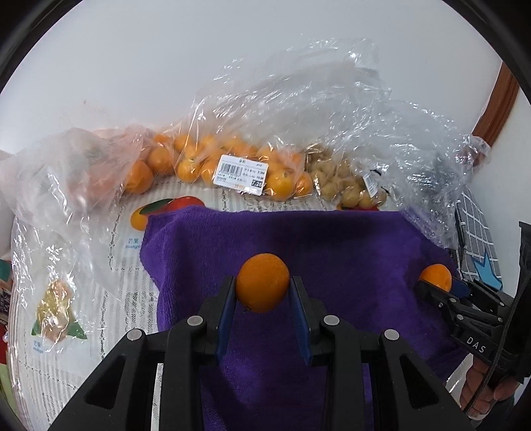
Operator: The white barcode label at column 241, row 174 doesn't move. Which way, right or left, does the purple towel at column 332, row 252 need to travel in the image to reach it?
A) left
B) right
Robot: A
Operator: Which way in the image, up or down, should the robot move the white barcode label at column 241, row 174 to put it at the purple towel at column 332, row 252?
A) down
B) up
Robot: A
